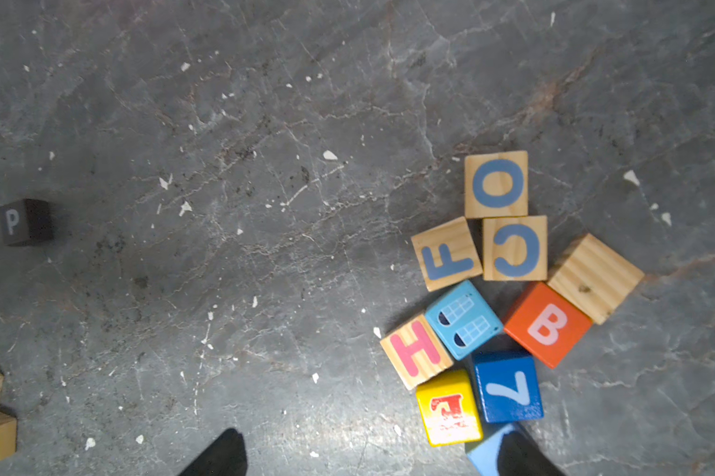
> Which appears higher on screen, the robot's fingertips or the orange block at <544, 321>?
the orange block at <544, 321>
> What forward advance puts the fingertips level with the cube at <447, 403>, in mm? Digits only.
54
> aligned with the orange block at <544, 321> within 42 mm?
nope
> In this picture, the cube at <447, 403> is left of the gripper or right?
right
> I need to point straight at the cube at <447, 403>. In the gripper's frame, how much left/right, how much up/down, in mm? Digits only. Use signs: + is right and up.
(36, -46)
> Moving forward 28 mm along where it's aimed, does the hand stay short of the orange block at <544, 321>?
yep
